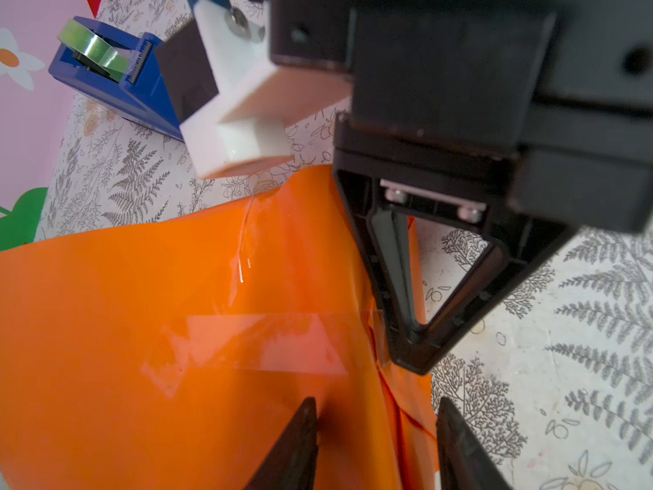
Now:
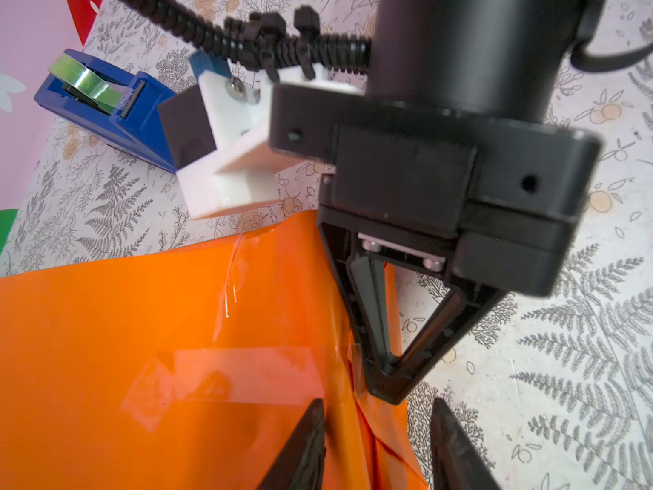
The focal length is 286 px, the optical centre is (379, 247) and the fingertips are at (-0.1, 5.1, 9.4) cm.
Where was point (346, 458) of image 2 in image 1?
[370, 428]
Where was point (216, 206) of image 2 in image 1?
[222, 161]
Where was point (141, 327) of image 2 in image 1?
[156, 294]
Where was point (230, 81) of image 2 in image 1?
[230, 12]
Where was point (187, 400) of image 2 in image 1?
[203, 367]
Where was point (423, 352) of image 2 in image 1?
[454, 319]
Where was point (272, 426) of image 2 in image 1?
[289, 394]
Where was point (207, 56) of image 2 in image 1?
out of view
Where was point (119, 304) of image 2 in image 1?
[134, 270]
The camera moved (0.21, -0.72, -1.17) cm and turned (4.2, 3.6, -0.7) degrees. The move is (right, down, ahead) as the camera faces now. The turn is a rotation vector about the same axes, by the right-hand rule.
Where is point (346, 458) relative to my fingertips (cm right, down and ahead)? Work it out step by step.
In image 1: (370, 428)
Lens distortion: small
Without the rotation = (370, 428) rotated by (-4.2, -3.6, 0.7) degrees = (349, 459)
Shift in x = 349 - 346 = 3 px, too small to triangulate
Estimated depth ≈ 9.2 cm
Right of the camera ≈ -1.0 cm
Down from the camera ≈ 6.3 cm
Offset = (right, down, depth) - fingertips = (-1.0, 6.3, 9.2) - (-0.1, 5.1, 9.4) = (-0.9, 1.2, -0.2) cm
Is that point where the fingertips would close? yes
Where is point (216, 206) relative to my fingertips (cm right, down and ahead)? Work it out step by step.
In image 1: (222, 161)
Lens distortion: small, but non-square pixels can throw off triangulation
Estimated depth ≈ 11.6 cm
Right of the camera = (x - centre x) × depth / focal length = (216 - 379) × 11.6 / 286 = -6.6 cm
Down from the camera = (y - centre y) × depth / focal length = (206 - 247) × 11.6 / 286 = -1.7 cm
Offset = (right, down, depth) - fingertips = (-6.6, -1.7, 11.6) - (-0.1, 5.1, 9.4) = (-6.5, -6.8, 2.2) cm
Is that point where the fingertips would close? no
